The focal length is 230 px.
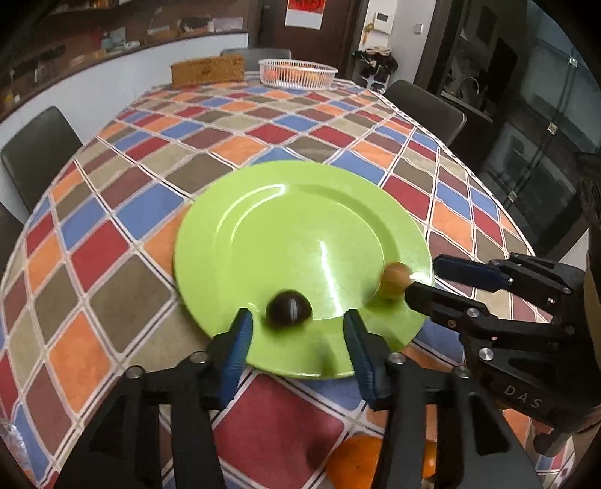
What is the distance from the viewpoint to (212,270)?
16.0cm

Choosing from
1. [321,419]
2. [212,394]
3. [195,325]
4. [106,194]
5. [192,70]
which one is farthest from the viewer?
[192,70]

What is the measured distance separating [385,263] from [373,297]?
3.8cm

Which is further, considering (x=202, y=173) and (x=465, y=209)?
(x=465, y=209)

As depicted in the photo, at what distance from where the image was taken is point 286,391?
12.9 cm

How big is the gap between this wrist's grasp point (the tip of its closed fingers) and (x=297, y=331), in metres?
0.019

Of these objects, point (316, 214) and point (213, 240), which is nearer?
point (213, 240)

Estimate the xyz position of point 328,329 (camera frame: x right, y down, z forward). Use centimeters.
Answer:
(2.0, 4.9, 14.9)

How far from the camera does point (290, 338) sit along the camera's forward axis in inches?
5.45

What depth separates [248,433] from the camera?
0.109 metres

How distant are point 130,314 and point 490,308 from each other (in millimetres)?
347

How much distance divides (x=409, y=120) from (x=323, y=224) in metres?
0.571

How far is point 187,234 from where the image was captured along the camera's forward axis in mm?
169

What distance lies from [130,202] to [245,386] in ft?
0.753

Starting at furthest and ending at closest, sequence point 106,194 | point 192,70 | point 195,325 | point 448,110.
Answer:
point 192,70, point 448,110, point 106,194, point 195,325

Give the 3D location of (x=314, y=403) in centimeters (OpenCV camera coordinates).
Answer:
(1.0, 9.4, 12.6)

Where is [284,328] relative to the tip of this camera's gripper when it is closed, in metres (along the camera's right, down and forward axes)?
(-0.009, 0.012, 0.014)

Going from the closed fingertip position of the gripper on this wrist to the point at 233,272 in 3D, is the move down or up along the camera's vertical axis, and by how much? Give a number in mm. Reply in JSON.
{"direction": "up", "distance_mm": 22}

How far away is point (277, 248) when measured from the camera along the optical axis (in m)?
0.191

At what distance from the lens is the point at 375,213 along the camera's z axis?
222mm

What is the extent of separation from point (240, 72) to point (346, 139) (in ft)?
1.765

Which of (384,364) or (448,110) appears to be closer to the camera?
(384,364)

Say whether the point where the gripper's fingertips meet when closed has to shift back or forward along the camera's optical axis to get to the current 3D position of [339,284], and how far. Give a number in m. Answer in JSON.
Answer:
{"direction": "forward", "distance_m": 0.047}

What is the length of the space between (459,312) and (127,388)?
0.152 metres

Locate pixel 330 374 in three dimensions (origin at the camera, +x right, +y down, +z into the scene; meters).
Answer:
(0.019, 0.069, 0.121)

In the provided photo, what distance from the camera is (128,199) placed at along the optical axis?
0.213 metres

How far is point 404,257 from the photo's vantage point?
191mm
